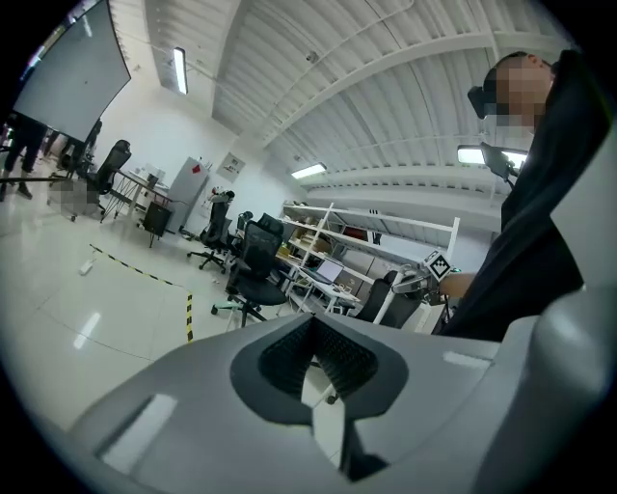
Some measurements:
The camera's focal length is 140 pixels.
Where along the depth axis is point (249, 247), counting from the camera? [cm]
148.8 centimeters
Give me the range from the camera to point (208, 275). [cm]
187.0 centimeters
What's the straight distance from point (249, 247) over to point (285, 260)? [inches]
36.5 inches
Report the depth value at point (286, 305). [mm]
2354 millimeters
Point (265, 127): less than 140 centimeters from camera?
no
